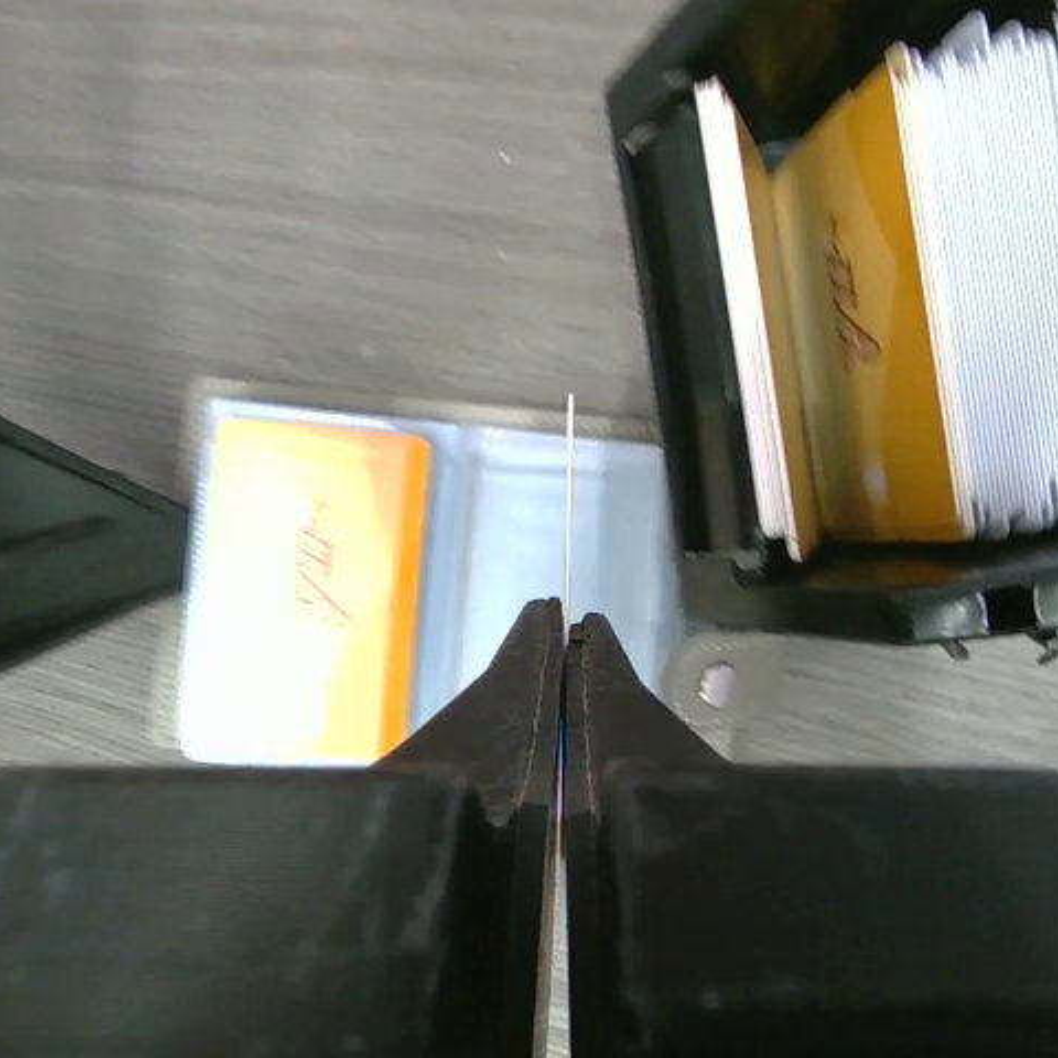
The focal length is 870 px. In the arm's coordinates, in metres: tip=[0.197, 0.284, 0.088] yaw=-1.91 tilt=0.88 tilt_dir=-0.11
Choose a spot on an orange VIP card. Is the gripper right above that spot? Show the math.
Orange VIP card: at (309, 516)
Where the gripper would land: (644, 593)
Offset right in the picture ~ -0.082 m
Offset up in the picture ~ 0.019 m
Picture right, in the arm's axes = (cos(yaw), sin(yaw)) = (cos(-1.91), sin(-1.91)) = (-0.333, -0.943)
Picture up, in the arm's axes = (-sin(yaw), cos(yaw)) = (0.943, -0.333)
Move = offset right * picture right + offset up * picture up = -0.082 * (-0.333, -0.943) + 0.019 * (0.943, -0.333) = (0.045, 0.071) m
Goal = tip + move = (0.197, 0.284) + (0.045, 0.071) = (0.242, 0.355) m
Distance to move = sqrt(0.045**2 + 0.071**2) = 0.084 m
Lined up (within 0.02 m)? 0.084 >= 0.02, so no
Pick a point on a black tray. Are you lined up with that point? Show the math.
Black tray: at (785, 56)
Where the gripper would land: (644, 593)
Offset right in the picture ~ 0.035 m
Offset up in the picture ~ 0.109 m
Picture right, in the arm's axes = (cos(yaw), sin(yaw)) = (cos(-1.91), sin(-1.91)) = (-0.333, -0.943)
Picture up, in the arm's axes = (-sin(yaw), cos(yaw)) = (0.943, -0.333)
Move = offset right * picture right + offset up * picture up = 0.035 * (-0.333, -0.943) + 0.109 * (0.943, -0.333) = (0.091, -0.069) m
Goal = tip + move = (0.197, 0.284) + (0.091, -0.069) = (0.288, 0.215) m
Distance to move = sqrt(0.091**2 + (-0.069)**2) = 0.114 m
Lined up (within 0.02 m)? 0.114 >= 0.02, so no
